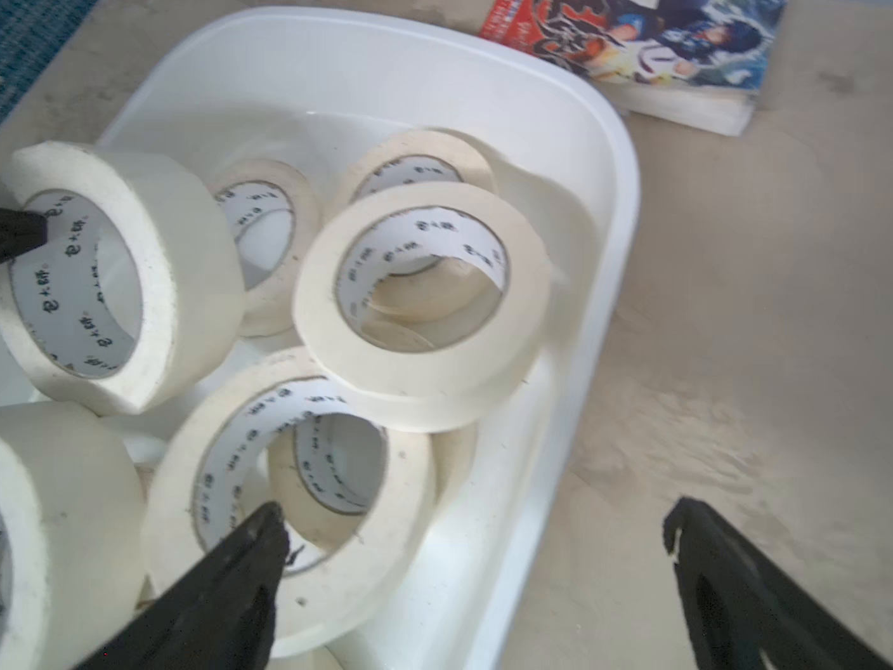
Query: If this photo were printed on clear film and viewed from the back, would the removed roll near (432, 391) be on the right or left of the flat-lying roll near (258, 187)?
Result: left
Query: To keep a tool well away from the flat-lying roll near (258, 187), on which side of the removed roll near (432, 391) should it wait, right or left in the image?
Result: right
